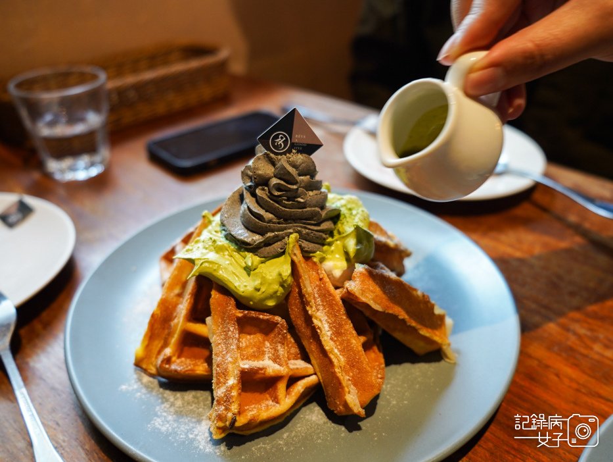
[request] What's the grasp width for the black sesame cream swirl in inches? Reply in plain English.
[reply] I'd put it at 2.2 inches.
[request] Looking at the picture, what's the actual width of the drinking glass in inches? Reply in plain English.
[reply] Around 2.6 inches across.
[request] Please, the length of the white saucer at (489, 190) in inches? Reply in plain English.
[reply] It's about 5.8 inches long.
